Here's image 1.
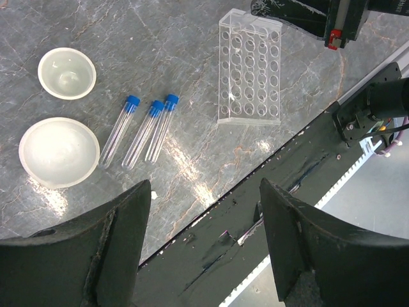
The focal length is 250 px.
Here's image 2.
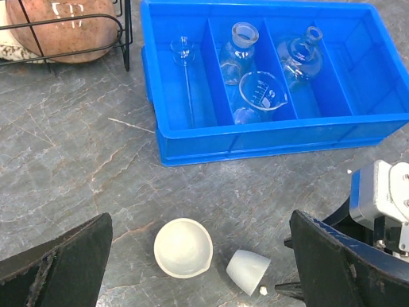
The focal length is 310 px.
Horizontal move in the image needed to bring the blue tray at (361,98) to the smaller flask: left.
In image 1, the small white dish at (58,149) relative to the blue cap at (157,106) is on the left.
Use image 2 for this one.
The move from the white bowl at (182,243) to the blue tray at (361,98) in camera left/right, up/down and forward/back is 10.7 inches right, 7.9 inches up and 5.3 inches forward.
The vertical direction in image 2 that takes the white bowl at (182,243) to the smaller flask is up.
